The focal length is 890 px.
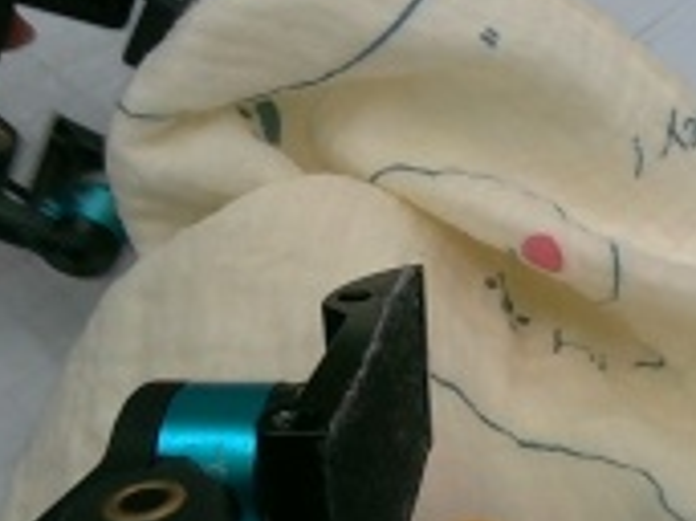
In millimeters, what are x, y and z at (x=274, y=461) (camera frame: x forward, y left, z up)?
(72, 5, -16)

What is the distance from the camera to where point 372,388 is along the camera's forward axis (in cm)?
8.2

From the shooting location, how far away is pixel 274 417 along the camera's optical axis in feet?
0.249

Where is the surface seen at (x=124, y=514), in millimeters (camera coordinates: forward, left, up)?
(70, 16, -19)

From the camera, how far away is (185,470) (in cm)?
7.4

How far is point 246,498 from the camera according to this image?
7.5 cm

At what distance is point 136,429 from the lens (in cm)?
8.1

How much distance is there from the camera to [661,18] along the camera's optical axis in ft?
0.932

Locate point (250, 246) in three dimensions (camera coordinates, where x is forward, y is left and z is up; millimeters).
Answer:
(143, 14, 2)

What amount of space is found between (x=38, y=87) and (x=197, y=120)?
17.6 cm

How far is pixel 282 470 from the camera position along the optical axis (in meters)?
0.072

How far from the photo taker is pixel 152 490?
0.072 meters

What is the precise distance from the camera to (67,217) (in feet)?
0.727
